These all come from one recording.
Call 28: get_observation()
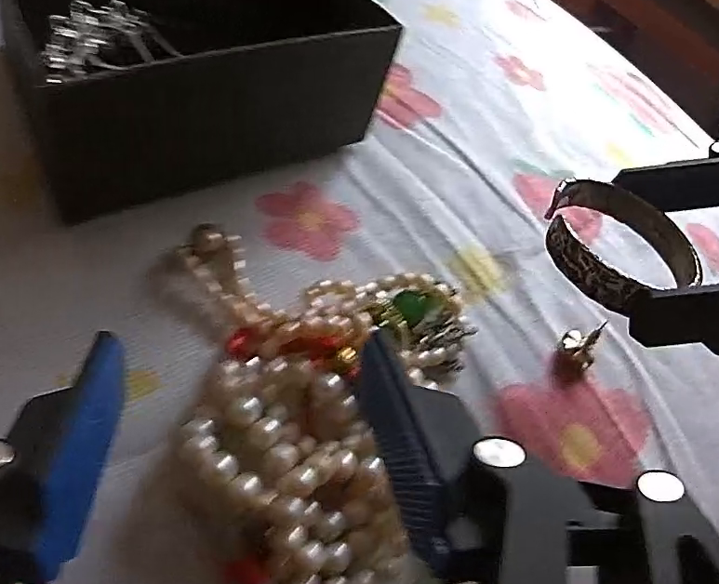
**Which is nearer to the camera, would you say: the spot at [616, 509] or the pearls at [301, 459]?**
That would be the spot at [616, 509].

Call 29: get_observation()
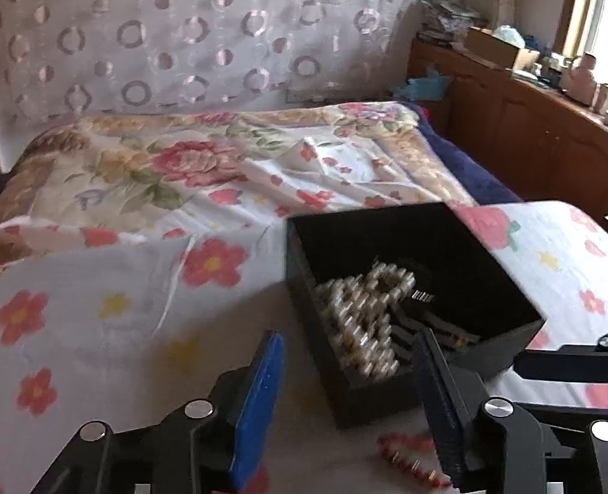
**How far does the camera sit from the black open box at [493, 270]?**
About 219 millimeters.

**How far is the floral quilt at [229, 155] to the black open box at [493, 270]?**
About 872 millimeters apart.

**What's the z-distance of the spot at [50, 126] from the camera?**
I'd estimate 1568 millimeters.

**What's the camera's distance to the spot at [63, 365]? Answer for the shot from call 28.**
I'd estimate 142 millimeters.

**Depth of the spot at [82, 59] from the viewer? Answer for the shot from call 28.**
Close to 181 millimeters.

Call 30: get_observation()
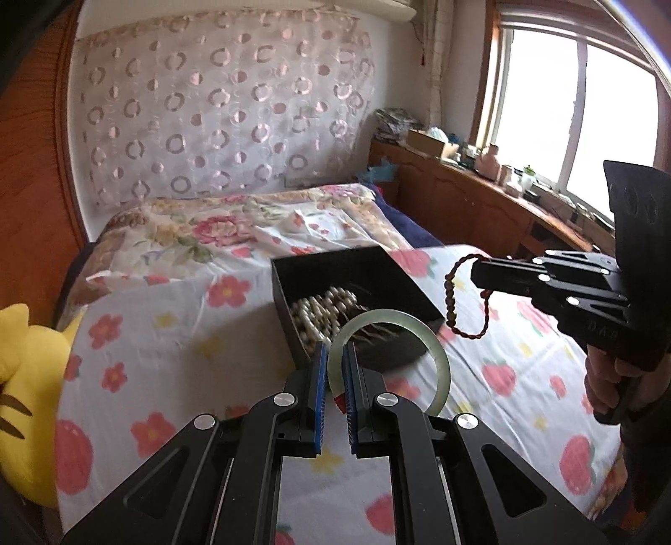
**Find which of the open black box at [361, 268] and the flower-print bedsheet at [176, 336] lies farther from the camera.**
The open black box is deeper.

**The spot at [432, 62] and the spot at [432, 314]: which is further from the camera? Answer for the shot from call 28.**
The spot at [432, 62] is further away.

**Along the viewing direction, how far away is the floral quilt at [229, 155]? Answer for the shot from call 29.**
It's roughly 982 millimeters from the lens.

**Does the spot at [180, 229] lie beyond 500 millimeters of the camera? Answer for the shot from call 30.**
yes

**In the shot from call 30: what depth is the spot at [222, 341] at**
Somewhere near 234 millimeters.

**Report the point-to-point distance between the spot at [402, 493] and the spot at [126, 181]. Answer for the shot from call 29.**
They're about 906 millimeters apart.

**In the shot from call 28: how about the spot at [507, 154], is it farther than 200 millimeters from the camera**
yes

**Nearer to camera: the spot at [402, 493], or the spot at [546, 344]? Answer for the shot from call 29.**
The spot at [402, 493] is nearer the lens.

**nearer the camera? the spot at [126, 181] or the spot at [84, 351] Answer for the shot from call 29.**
Pretty sure it's the spot at [84, 351].

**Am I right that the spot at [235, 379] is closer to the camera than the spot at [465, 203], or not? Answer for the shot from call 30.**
yes

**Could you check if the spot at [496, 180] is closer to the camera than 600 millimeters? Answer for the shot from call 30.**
no

